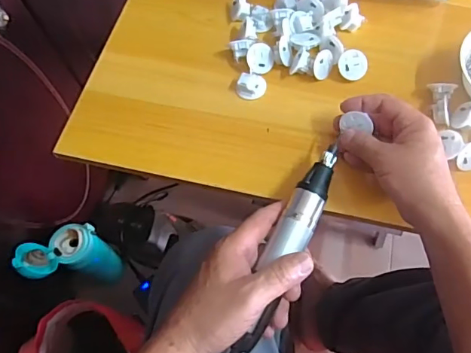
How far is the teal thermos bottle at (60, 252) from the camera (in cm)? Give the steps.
Endpoints: (11, 259), (123, 263)
True size: about 18.7 cm
Apparent size = sqrt((123 - 11)^2 + (263 - 259)^2) = 112 px
Focal length: about 470 px
Depth = focal length * true size / apparent size = 470 * 18.7 / 112 = 78.5 cm
